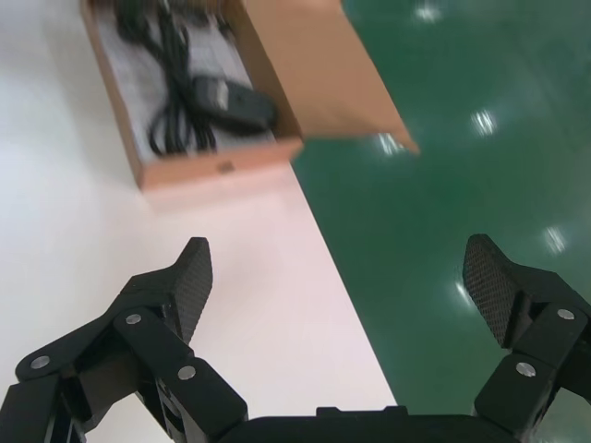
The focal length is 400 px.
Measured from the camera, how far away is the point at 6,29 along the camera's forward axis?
41.4cm

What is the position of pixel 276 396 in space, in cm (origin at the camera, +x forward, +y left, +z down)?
(39.2, 1.8, 17.1)

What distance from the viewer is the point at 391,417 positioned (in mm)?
69

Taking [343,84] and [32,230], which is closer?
[32,230]

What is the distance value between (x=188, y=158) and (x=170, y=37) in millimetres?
174

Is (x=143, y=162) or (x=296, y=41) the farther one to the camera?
(x=296, y=41)

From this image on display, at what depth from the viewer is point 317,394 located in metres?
0.410

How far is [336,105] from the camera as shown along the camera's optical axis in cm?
51.8

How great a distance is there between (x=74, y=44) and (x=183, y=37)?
0.115 m

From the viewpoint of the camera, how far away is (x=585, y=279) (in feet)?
4.395

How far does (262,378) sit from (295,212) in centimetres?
19.2

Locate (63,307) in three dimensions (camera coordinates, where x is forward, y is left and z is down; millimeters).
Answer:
(343, 193, 72)

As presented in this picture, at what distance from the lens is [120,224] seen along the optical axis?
1.280 feet

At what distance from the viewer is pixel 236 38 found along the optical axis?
0.518m

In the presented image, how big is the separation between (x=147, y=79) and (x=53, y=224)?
19.0 cm

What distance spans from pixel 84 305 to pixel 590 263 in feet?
5.278

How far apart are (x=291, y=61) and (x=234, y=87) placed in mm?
102

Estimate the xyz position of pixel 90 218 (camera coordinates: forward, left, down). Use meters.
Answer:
(0.380, 0.189, -0.003)

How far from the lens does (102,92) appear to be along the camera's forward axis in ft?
1.428

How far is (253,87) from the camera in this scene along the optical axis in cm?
51.1

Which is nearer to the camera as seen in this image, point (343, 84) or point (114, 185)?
point (114, 185)
